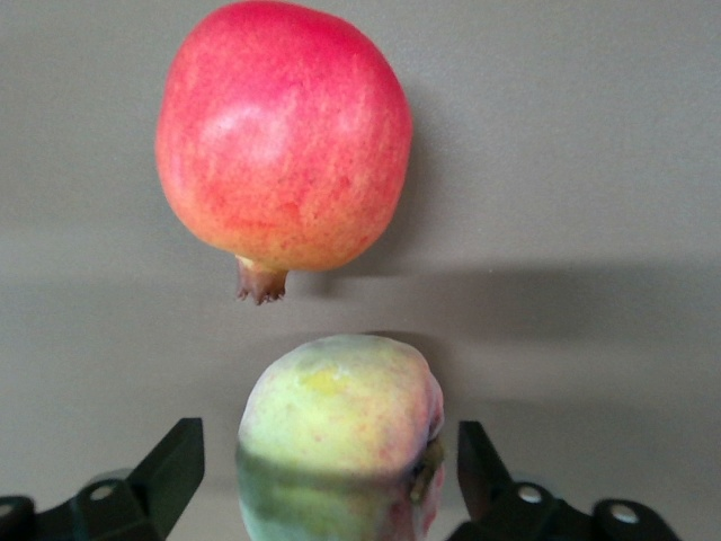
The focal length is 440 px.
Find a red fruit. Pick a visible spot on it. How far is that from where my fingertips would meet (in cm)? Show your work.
Where the fingertips would meet: at (334, 431), depth ≈ 16.4 cm
Red fruit: at (284, 140), depth ≈ 10.4 cm
Ahead = object depth - fingertip depth = 10.4 - 16.4 = -6.0 cm
Right of the fingertips ≈ -0.8 cm
Down from the fingertips ≈ -9.1 cm
Distance = sqrt(ahead^2 + right^2 + down^2) = sqrt((-6.0)^2 + (-0.8)^2 + (-9.1)^2) = 10.9 cm
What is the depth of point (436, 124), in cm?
16.7
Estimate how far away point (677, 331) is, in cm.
16.1
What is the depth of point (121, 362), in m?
0.203
